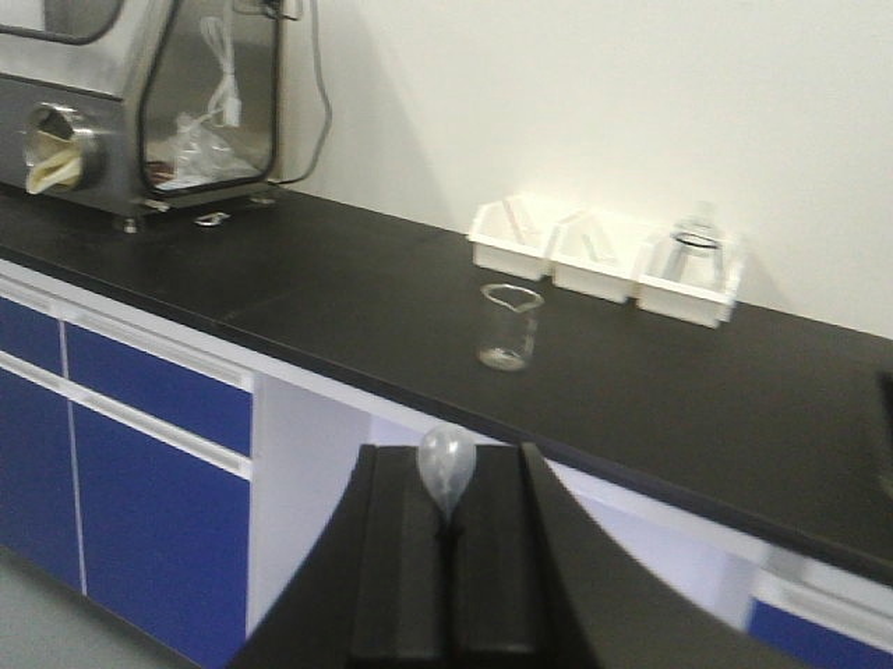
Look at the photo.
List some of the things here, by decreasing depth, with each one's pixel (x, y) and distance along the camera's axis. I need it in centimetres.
1. white plastic tray: [599, 254]; 144.1 cm
2. clear plastic bag: [200, 155]; 143.1 cm
3. white plastic tray: [514, 234]; 141.9 cm
4. blue cabinet: [38, 521]; 132.5 cm
5. white plastic tray: [696, 297]; 118.6 cm
6. metal glove box: [127, 109]; 118.2 cm
7. blue cabinet: [28, 335]; 116.6 cm
8. blue cabinet: [165, 530]; 116.6 cm
9. blue cabinet: [214, 410]; 103.0 cm
10. clear glass beaker: [509, 311]; 91.4 cm
11. blue cabinet: [822, 647]; 71.1 cm

